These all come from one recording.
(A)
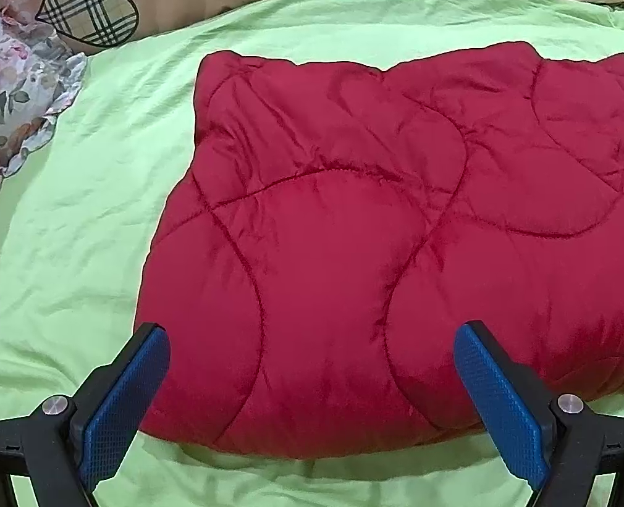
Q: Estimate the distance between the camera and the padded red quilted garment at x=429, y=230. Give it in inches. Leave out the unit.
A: 8.7
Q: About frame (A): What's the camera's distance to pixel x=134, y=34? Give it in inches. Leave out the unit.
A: 20.5
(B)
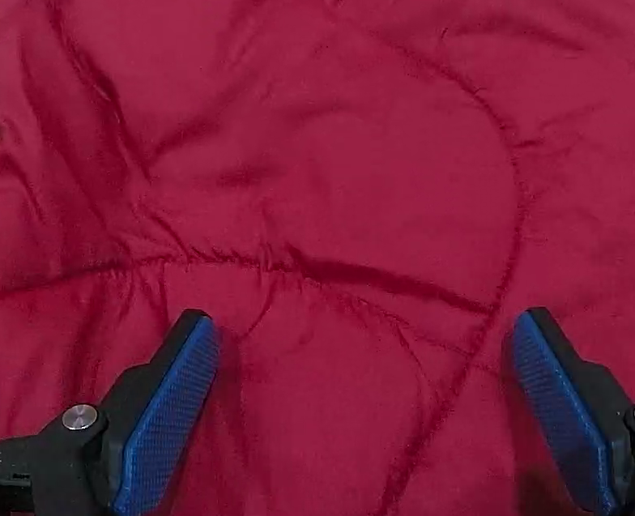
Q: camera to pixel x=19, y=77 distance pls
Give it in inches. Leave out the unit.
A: 5.4
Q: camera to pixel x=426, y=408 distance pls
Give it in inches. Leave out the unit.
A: 4.7
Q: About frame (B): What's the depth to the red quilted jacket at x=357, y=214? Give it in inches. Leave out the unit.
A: 5.5
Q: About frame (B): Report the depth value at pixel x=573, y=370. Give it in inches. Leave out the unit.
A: 3.5
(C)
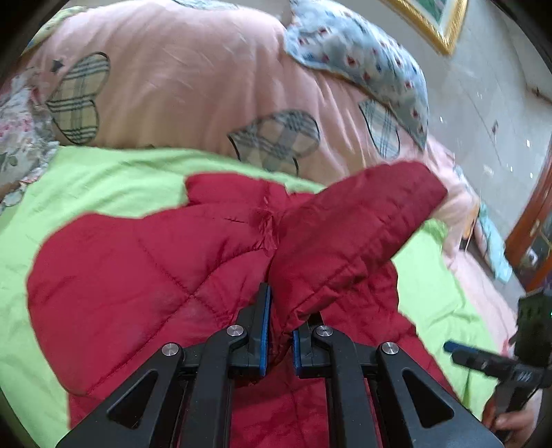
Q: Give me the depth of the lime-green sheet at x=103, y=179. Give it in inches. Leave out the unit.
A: 10.8
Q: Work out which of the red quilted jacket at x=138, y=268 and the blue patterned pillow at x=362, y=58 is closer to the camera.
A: red quilted jacket
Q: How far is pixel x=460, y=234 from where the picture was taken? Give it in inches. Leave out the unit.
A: 19.1
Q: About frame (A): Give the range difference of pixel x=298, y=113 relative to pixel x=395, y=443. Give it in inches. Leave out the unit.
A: 2.8
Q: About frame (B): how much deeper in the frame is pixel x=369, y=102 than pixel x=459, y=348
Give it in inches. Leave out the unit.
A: 1.0
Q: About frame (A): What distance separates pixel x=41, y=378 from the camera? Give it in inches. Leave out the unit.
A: 11.4
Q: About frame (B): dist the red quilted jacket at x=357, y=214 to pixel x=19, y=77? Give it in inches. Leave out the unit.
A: 4.7
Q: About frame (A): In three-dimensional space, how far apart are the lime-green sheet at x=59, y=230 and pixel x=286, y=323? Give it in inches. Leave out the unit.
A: 13.9
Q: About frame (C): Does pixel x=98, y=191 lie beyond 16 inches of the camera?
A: no
